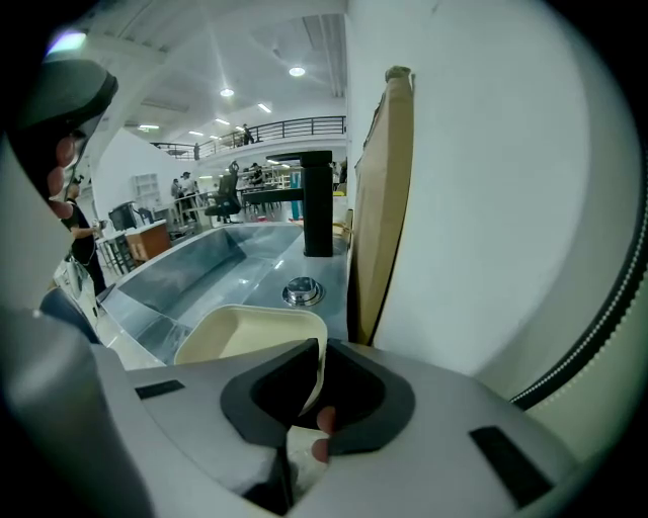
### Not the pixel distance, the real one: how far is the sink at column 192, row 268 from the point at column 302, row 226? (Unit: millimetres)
381 millimeters.

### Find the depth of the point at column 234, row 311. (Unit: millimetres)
149 millimeters.

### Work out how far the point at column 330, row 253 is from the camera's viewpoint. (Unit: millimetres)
272 millimeters.

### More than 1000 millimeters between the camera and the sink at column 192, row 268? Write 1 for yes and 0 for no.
0

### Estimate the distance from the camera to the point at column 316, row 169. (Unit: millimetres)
193 millimeters.

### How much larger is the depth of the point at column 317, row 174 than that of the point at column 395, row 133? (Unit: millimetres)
120 millimeters.

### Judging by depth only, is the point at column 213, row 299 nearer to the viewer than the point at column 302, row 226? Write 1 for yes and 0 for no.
1

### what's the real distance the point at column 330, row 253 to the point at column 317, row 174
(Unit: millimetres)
134 millimeters.

